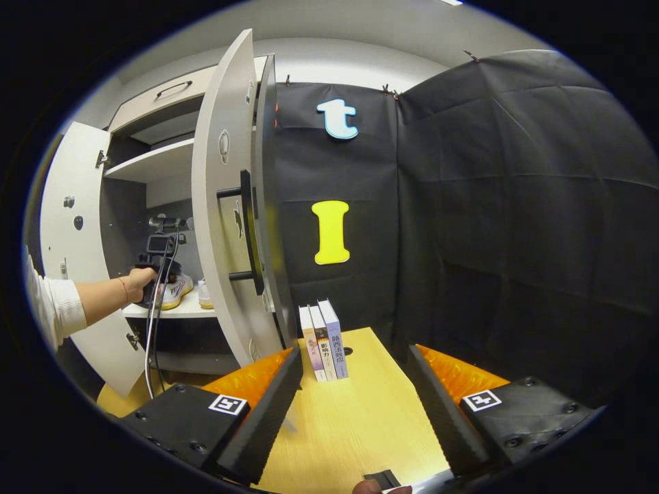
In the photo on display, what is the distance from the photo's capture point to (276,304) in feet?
1.50

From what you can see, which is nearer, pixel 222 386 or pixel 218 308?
pixel 222 386

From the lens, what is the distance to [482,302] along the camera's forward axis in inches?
25.15

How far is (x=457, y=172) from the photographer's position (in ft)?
2.27

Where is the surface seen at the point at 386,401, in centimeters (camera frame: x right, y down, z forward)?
(14.9, 49.9, 46.2)

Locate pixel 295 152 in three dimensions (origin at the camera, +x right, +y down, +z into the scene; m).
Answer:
(-0.163, -0.486, 0.913)

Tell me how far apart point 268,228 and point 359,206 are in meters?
0.67

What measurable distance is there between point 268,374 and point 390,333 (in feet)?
4.21

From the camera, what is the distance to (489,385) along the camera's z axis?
0.06m

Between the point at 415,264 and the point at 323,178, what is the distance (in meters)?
0.64

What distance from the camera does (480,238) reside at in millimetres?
641

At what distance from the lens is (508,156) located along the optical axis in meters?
0.47

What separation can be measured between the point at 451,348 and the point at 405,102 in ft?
4.65

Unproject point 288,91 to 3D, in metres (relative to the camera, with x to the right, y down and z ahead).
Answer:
(-0.235, -0.897, 0.843)

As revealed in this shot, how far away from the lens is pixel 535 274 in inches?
17.24

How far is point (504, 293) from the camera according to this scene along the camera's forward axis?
0.55 metres

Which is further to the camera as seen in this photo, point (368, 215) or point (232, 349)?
point (368, 215)

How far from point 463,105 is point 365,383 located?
3.917 feet

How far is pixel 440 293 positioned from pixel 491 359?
16.14 inches

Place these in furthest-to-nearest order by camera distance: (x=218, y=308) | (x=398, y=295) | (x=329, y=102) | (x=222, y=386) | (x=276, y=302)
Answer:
(x=398, y=295) → (x=329, y=102) → (x=276, y=302) → (x=218, y=308) → (x=222, y=386)

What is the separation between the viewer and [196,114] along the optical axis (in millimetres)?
452

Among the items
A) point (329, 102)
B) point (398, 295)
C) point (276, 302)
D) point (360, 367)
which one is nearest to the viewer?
point (276, 302)
